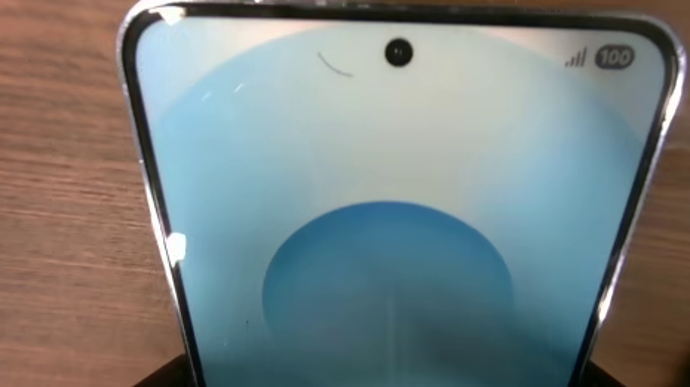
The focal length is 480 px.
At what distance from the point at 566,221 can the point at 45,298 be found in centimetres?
13.8

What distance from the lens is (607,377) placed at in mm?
78

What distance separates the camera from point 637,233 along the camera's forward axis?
10.8 cm

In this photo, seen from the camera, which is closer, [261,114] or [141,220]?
[261,114]

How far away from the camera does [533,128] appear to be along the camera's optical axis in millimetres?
63

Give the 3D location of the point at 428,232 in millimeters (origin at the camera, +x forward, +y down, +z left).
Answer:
(71, 6, -13)

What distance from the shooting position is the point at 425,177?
68 millimetres

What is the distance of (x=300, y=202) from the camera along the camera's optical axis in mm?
71

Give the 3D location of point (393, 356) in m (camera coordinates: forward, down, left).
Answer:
(0.083, 0.029, -0.009)

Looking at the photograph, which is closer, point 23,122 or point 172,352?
point 23,122

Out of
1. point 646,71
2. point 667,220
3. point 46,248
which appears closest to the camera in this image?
point 646,71

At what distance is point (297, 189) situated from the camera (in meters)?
0.070

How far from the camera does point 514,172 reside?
6.6 centimetres

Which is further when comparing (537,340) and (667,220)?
(667,220)

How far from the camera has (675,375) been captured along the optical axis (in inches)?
5.06

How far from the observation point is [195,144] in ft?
0.227

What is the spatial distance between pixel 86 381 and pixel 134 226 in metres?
0.068

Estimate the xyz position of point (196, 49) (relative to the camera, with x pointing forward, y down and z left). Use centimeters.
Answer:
(6.4, -1.8, 1.9)

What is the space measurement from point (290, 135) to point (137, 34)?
23 mm

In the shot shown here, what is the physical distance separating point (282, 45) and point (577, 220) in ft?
0.158

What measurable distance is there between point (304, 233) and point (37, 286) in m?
0.103

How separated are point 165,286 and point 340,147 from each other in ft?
0.283

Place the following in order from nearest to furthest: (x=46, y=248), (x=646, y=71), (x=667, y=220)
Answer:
1. (x=646, y=71)
2. (x=667, y=220)
3. (x=46, y=248)
